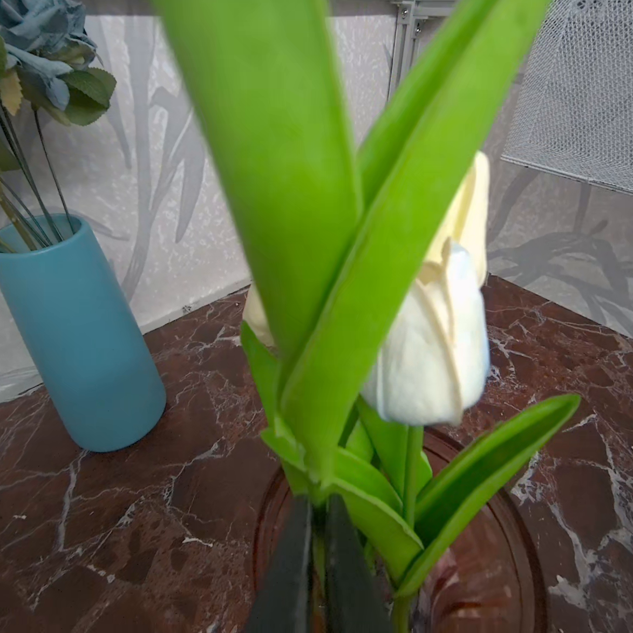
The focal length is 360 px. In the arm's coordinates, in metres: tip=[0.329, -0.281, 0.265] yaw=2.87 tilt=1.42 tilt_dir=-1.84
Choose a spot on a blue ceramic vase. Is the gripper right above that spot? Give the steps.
Blue ceramic vase: at (76, 332)
Spot straight below the gripper: (315, 517)
Error right in the image ≈ -0.198 m
Error up in the image ≈ 0.190 m
Image right, in the arm's axes = (cos(yaw), sin(yaw)) = (cos(2.87), sin(2.87)) = (-0.963, 0.268)
Image up, in the arm's axes = (-sin(yaw), cos(yaw)) = (-0.268, -0.963)
Move = error right × image right + error up × image up = -0.198 × (-0.963, 0.268) + 0.190 × (-0.268, -0.963) = (0.140, -0.236) m
Goal = tip + move = (0.329, -0.281) + (0.140, -0.236) = (0.469, -0.517) m
Distance to move = √(0.140² + (-0.236)²) = 0.274 m
Lined up (within 0.02 m)? 0.274 ≥ 0.02, so no
